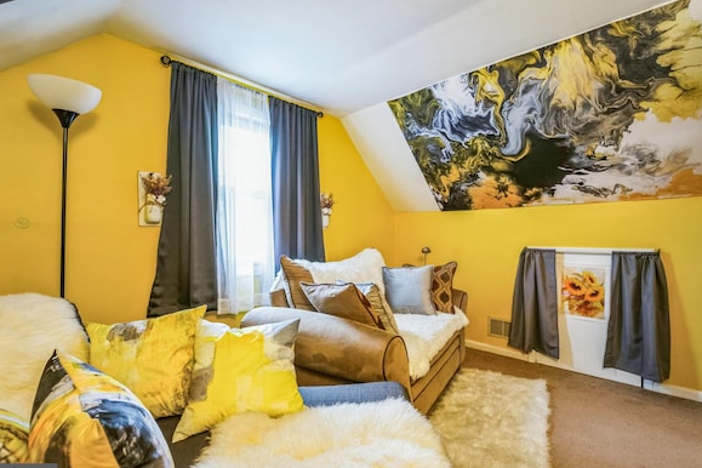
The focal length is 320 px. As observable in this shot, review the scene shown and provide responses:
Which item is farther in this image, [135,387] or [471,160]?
[471,160]

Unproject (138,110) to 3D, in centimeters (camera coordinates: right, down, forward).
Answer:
(-125, -72, 191)

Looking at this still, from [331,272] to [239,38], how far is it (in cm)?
161

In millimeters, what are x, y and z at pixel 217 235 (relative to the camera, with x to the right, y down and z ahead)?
(-890, 12, 2159)

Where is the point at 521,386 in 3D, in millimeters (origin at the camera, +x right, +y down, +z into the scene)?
(1290, 1146, 2353)

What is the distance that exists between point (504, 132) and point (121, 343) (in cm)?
274

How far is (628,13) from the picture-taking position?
161 centimetres

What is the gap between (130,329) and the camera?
1.27 m

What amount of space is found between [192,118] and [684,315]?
3.70 meters

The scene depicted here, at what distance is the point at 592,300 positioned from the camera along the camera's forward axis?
2.58m

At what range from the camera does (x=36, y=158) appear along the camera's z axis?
1612mm

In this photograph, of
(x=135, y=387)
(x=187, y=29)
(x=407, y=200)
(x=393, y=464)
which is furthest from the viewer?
(x=407, y=200)

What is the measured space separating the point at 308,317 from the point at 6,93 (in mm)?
1777

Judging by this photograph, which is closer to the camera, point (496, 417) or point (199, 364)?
point (199, 364)

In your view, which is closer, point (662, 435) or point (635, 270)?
point (662, 435)

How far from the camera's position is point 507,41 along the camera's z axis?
1.88 metres

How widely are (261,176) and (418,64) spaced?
4.54ft

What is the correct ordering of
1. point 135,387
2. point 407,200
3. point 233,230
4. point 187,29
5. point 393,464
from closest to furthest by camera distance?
point 393,464
point 135,387
point 187,29
point 233,230
point 407,200

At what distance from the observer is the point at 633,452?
166 centimetres

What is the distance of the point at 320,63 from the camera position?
2136 millimetres

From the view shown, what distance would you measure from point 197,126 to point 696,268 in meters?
3.61

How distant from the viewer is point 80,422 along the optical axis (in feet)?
2.02

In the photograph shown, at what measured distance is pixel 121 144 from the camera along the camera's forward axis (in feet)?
6.07
